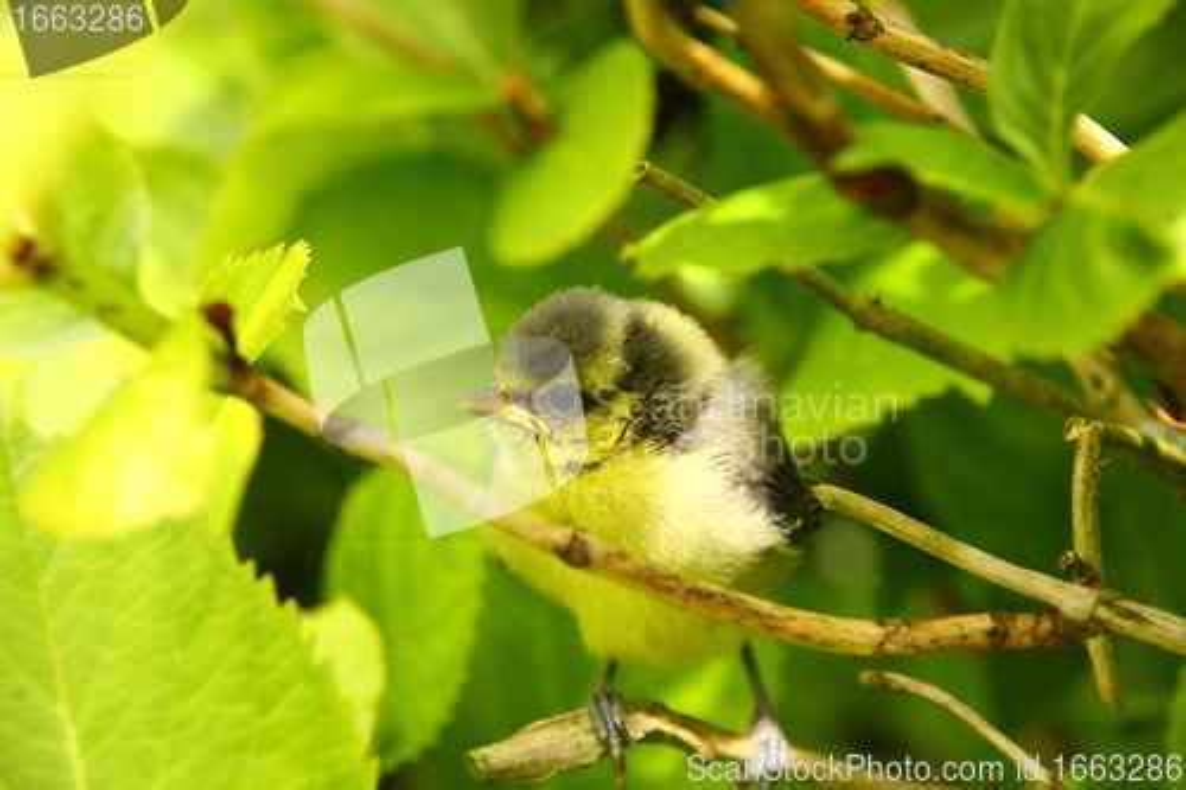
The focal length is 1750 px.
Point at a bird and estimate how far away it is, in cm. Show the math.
Location: (646, 482)
Endpoints: (575, 288), (760, 767)
Apparent size = sqrt((760 - 575)^2 + (767 - 288)^2) = 513 px
Real size: about 9.7 cm
Distance = focal length * real size / apparent size = 1750 * 9.7 / 513 = 33.1 cm
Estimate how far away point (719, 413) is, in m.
0.347
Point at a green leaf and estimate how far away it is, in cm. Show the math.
Location: (409, 606)
Endpoints: (385, 470), (432, 741)
Apparent size = sqrt((432 - 385)^2 + (741 - 470)^2) = 275 px
Real size: about 4.7 cm
Distance = focal length * real size / apparent size = 1750 * 4.7 / 275 = 29.9 cm
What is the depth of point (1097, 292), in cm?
20.7
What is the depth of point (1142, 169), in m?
0.208
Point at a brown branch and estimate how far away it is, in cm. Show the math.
Location: (660, 729)
Endpoints: (466, 753), (945, 786)
Apparent size = sqrt((945 - 466)^2 + (786 - 753)^2) = 480 px
Real size: about 7.6 cm
Distance = focal length * real size / apparent size = 1750 * 7.6 / 480 = 27.7 cm
